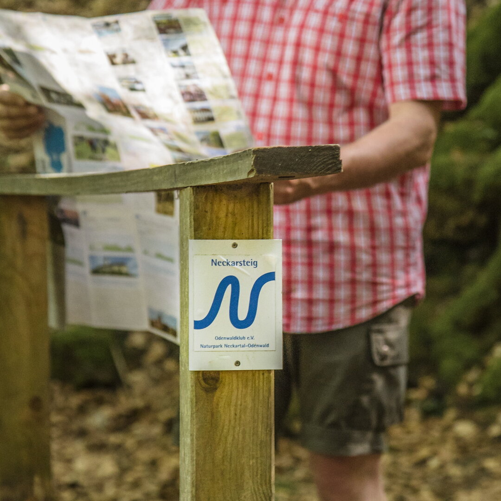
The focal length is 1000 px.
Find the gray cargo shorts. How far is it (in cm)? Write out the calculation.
Position in the image: (347, 382)
Endpoints: (302, 444), (410, 301)
Apparent size = √((410 − 302)² + (444 − 301)²) = 179 px
Actual size ≈ 37.8 cm
Distance from the camera = focal length × actual size / apparent size = 1000 × 37.8 / 179 = 211.2 cm
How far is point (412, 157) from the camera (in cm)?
195.7
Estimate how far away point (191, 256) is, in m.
1.519
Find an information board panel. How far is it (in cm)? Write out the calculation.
Position in the image: (235, 304)
Endpoints: (235, 369), (236, 240)
Apparent size = √((236 − 235)² + (369 − 240)²) = 129 px
Actual size ≈ 19.7 cm
Distance from the camera = focal length × actual size / apparent size = 1000 × 19.7 / 129 = 152.7 cm
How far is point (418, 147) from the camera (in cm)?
195.7
